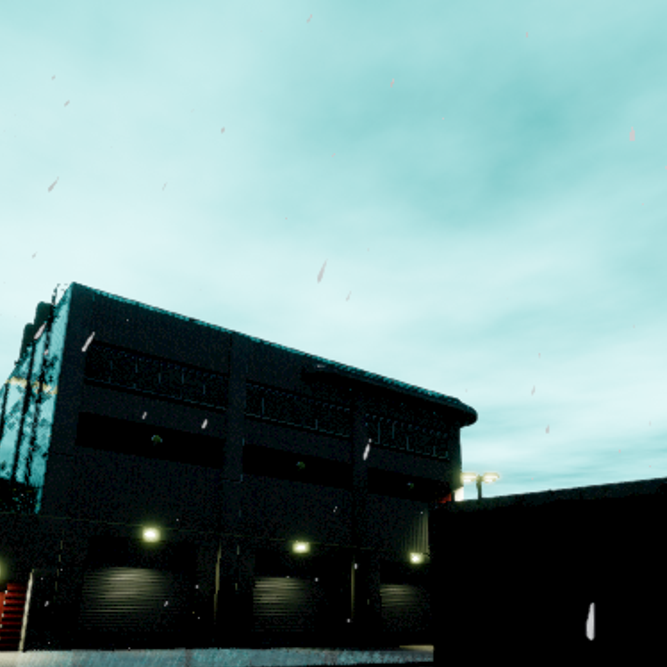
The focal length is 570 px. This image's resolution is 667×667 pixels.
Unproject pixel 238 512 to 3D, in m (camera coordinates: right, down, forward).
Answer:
(-4.44, 8.36, 25.19)

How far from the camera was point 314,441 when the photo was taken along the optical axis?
2986cm

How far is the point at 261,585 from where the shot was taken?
25.3 metres

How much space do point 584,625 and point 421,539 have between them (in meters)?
25.7

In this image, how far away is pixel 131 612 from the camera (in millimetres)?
20946

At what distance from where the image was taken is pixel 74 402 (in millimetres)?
21990

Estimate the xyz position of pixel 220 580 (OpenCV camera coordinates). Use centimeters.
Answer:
(-499, 1095, 2344)

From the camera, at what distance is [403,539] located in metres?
31.7

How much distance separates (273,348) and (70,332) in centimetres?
1069

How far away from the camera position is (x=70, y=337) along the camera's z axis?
2286 centimetres

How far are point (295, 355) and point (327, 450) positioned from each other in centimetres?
535

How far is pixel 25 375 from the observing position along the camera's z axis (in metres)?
28.9

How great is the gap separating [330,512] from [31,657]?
52.6ft

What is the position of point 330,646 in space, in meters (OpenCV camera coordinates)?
(-0.10, 15.58, 26.60)

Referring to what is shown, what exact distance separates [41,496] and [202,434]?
7.80 m

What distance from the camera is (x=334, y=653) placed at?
2358cm

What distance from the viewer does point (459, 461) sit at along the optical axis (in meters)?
36.6
